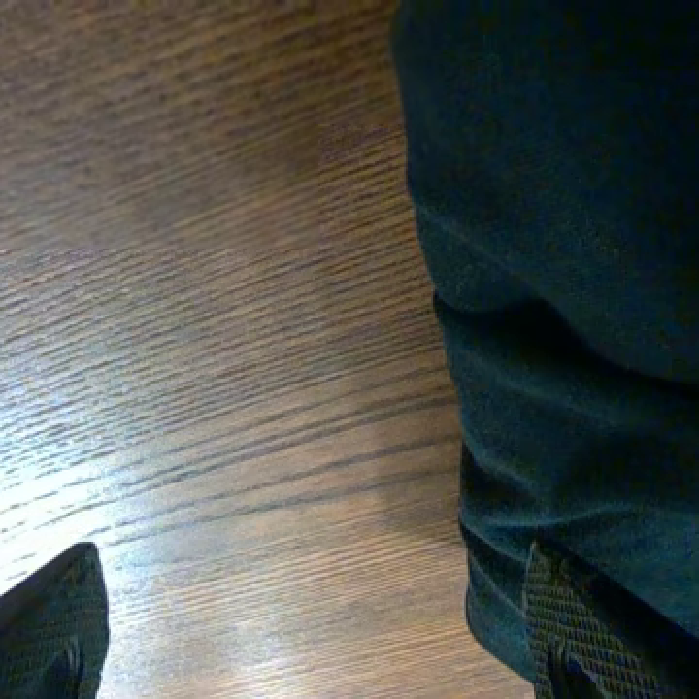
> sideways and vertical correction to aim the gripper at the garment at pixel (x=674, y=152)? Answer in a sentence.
Aligning the claw with the garment in the tool frame takes 0.04 meters to the right and 0.06 meters up.
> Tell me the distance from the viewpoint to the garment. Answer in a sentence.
The distance between the camera and the garment comes out to 0.06 meters.
